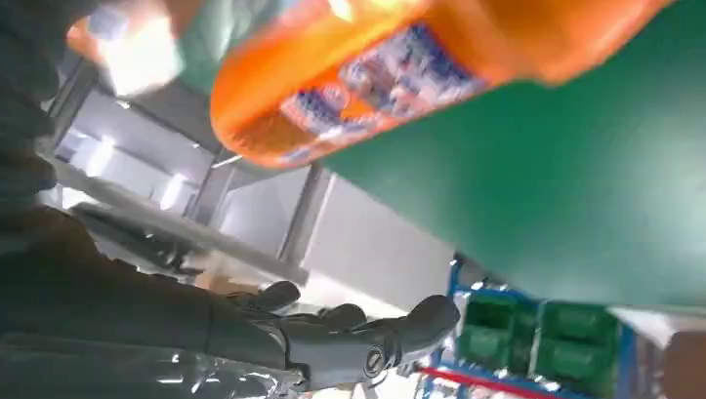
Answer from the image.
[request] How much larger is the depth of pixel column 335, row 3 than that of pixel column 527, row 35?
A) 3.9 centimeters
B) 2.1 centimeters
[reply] A
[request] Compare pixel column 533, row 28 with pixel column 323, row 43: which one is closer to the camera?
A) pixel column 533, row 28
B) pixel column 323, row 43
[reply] A
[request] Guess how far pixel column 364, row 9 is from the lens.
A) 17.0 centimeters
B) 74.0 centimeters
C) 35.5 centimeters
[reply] A
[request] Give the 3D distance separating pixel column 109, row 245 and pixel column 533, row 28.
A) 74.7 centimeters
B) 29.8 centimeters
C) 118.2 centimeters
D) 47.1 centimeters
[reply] C
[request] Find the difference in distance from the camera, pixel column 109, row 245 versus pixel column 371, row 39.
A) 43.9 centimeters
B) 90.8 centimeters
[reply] B
